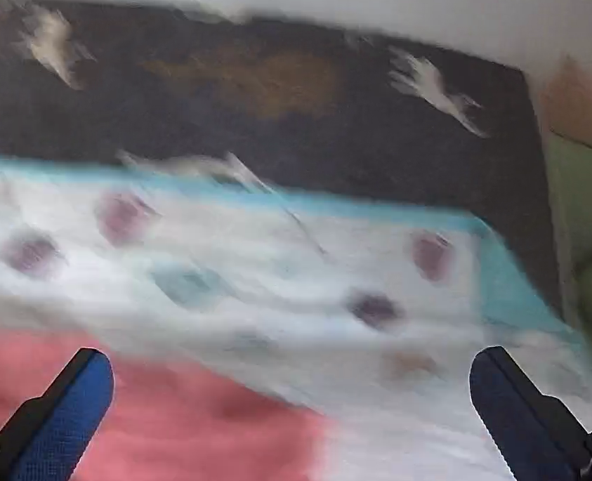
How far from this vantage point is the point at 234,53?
3.044ft

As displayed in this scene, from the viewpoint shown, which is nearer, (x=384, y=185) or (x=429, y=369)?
(x=429, y=369)

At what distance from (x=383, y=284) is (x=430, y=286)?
3.56 inches

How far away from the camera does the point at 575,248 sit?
97.3 centimetres

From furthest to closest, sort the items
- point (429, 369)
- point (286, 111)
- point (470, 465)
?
point (286, 111)
point (429, 369)
point (470, 465)

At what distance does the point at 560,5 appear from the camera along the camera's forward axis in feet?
3.295

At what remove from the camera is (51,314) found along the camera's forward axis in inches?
20.94

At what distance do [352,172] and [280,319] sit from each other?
0.351 metres

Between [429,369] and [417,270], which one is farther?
[417,270]

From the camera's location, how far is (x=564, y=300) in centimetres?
79.0

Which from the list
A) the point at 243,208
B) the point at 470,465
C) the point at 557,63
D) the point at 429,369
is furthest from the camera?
the point at 557,63

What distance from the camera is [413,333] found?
662mm

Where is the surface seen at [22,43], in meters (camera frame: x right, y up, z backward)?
(-0.684, 0.482, -0.844)

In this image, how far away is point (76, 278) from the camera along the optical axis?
23.28 inches

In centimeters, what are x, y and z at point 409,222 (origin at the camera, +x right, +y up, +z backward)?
(21.4, 3.4, -80.5)

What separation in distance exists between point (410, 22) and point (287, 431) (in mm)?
1059

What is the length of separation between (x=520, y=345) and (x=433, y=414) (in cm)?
31.4

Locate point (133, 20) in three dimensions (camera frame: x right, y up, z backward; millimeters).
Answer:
(-406, 543, -928)

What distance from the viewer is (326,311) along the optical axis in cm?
65.8

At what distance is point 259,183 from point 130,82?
1.265 feet

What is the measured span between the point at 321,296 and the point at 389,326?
4.63 inches

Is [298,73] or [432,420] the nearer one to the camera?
[432,420]

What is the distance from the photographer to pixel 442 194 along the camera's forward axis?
85.1 cm
